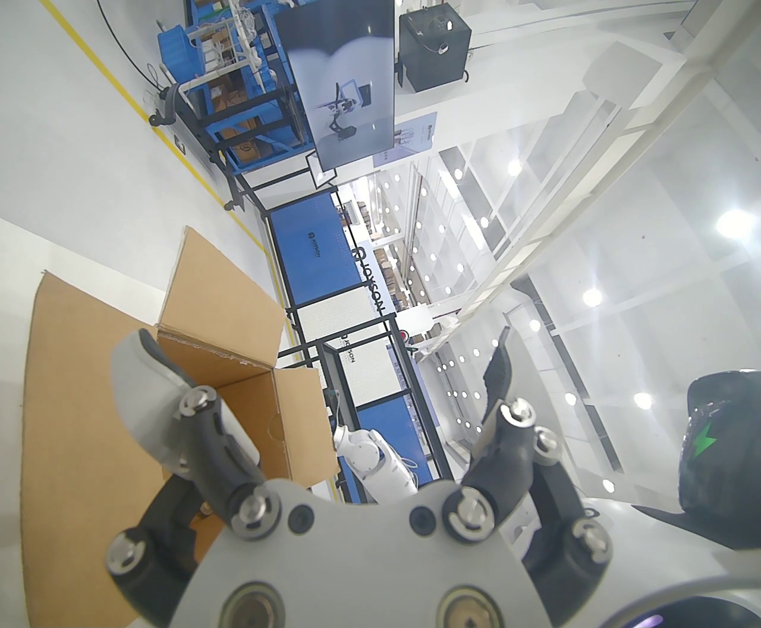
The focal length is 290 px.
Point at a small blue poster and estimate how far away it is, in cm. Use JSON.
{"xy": [424, 129], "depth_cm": 348.1}
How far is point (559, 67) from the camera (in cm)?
312.4
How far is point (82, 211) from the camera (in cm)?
106.8
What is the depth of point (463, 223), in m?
5.49
